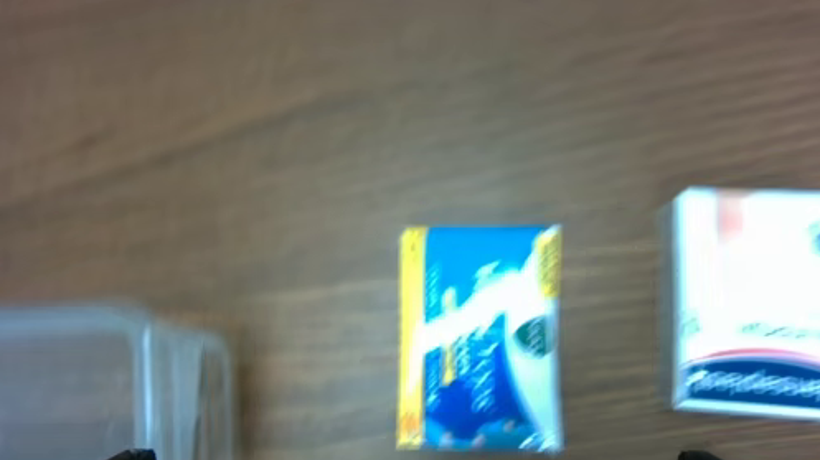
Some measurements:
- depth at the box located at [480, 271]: 10.9 inches
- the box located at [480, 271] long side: 4.5 inches
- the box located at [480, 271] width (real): 3.1 inches
